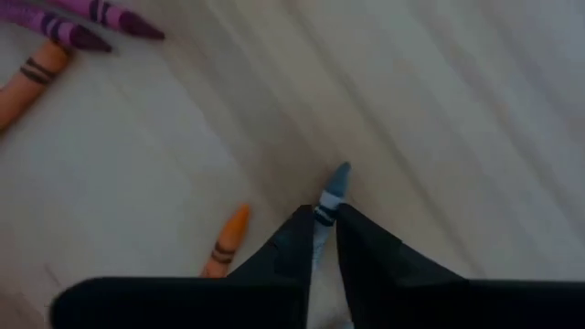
Where along the depth axis is the silvery grey crayon at pixel column 331, row 194, counting from the camera? Answer in a sentence.
Answer:
That's 4.3in.
to point at the silvery grey crayon at pixel column 331, row 194 how must the gripper move in left right and up down
Answer in a sentence.
Answer:
Jog 0.1in right and 0.3in up.
For the tool to point directly at the orange crayon at pixel column 227, row 241, does it move up or down in the camera picture? Answer in a sentence.
Answer:
It's down.
The orange crayon at pixel column 227, row 241 - right of the hand or not? Yes or no?
Answer:
no
